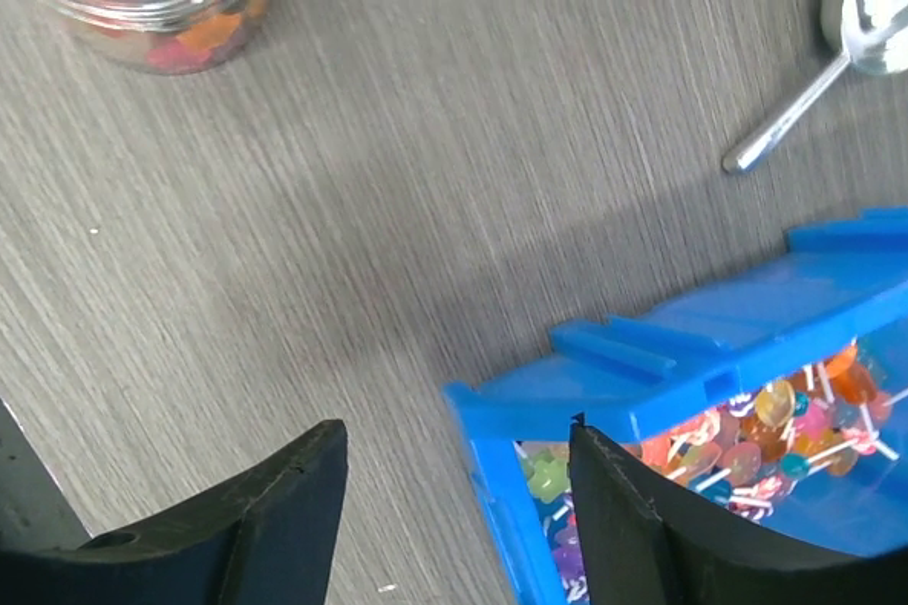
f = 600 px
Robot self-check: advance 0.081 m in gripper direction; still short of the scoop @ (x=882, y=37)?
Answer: Yes
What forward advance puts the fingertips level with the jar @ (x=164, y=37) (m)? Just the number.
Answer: 0.108
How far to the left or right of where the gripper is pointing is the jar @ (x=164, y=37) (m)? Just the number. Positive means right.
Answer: -0.089
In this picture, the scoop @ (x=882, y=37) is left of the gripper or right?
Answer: right
